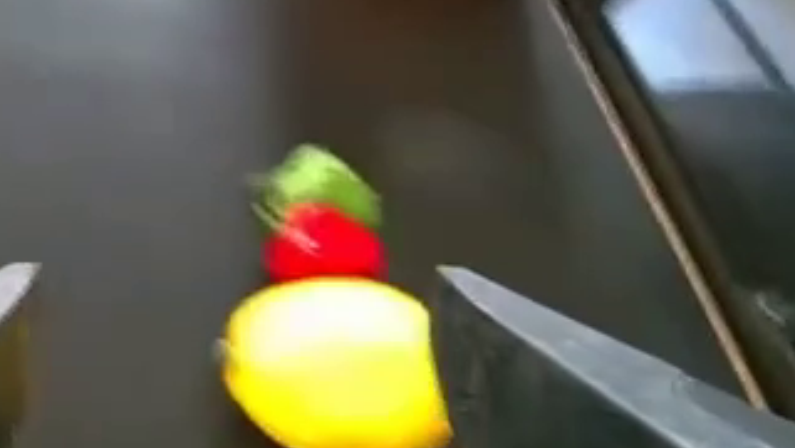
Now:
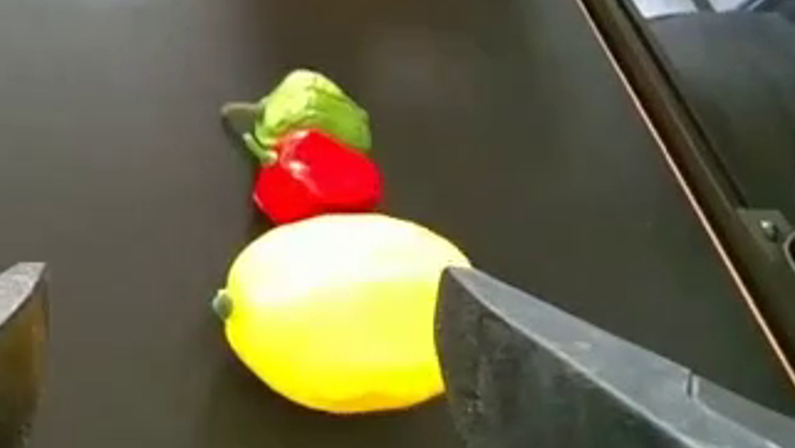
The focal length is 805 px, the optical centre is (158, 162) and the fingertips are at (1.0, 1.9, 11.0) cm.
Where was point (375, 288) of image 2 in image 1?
[367, 346]
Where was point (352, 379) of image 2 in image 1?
[346, 429]
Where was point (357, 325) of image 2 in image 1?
[351, 378]
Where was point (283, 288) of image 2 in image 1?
[281, 339]
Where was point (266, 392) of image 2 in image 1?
[265, 442]
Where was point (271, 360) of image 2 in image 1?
[268, 405]
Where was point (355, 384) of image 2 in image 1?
[348, 434]
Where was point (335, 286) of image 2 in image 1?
[326, 342]
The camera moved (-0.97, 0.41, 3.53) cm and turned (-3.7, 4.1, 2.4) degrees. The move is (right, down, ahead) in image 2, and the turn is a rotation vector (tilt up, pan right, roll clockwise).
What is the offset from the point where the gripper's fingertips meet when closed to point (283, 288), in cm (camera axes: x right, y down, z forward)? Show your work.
In image 1: (281, 339)
Lens distortion: small
Corrected for the turn = (281, 339) rotated by (3.7, -4.1, -2.4) degrees = (228, 280)
Disparity in x = 228 − 283 = -55 px
Pixels from centre = 228 − 158 = 70 px
Depth = (focal length × move right − pixels from centre × move ahead) ÷ disparity = (805 × (-0.97) − 70 × 3.53) ÷ (-55) = (-780.85 − 247.1) ÷ (-55) = -1027.95 ÷ (-55) = 18.7 cm
Right of the camera = (x − centre x) × depth ÷ focal length = (283 − 158) × 18.7 ÷ 805 = 2.9 cm
Down from the camera = (y − centre y) × depth ÷ focal length = (288 − 162) × 18.7 ÷ 805 = 2.9 cm
From the fingertips = (right, down, depth) − fingertips = (2.9, 2.9, 18.7) − (1.0, 1.9, 11.0) = (1.9, 1.0, 7.7) cm
Between the fingers? no
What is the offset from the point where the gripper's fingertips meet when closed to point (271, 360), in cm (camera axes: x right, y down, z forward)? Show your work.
In image 1: (268, 405)
Lens distortion: small
Corrected for the turn = (268, 405) rotated by (3.7, -4.1, -2.4) degrees = (217, 344)
Disparity in x = 217 − 271 = -54 px
Pixels from centre = 217 − 158 = 59 px
Depth = (focal length × move right − pixels from centre × move ahead) ÷ disparity = (805 × (-0.97) − 59 × 3.53) ÷ (-54) = (-780.85 − 208.27) ÷ (-54) = -989.12 ÷ (-54) = 18.3 cm
Right of the camera = (x − centre x) × depth ÷ focal length = (271 − 158) × 18.3 ÷ 805 = 2.6 cm
Down from the camera = (y − centre y) × depth ÷ focal length = (360 − 162) × 18.3 ÷ 805 = 4.5 cm
From the fingertips = (right, down, depth) − fingertips = (2.6, 4.5, 18.3) − (1.0, 1.9, 11.0) = (1.6, 2.6, 7.3) cm
Between the fingers? no
